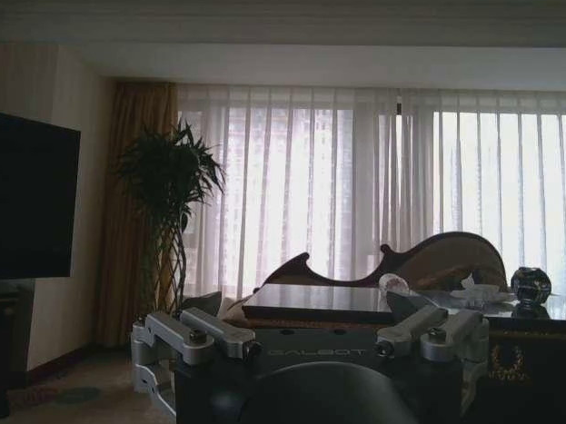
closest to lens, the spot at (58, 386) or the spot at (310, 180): the spot at (58, 386)
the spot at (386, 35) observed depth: 2.3 m
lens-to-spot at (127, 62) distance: 2.6 m
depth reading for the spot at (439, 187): 3.1 m
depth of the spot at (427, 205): 3.1 m
